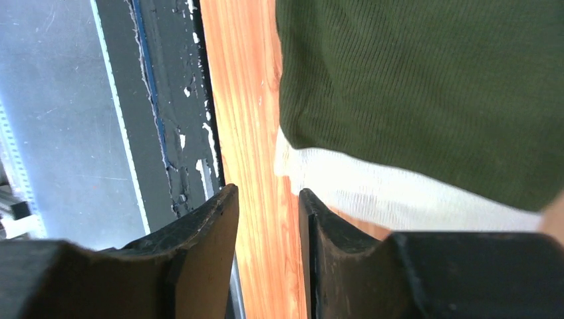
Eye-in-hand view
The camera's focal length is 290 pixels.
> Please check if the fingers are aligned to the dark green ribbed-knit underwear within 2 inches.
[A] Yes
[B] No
[B] No
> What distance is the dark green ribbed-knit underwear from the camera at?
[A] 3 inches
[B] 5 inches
[B] 5 inches
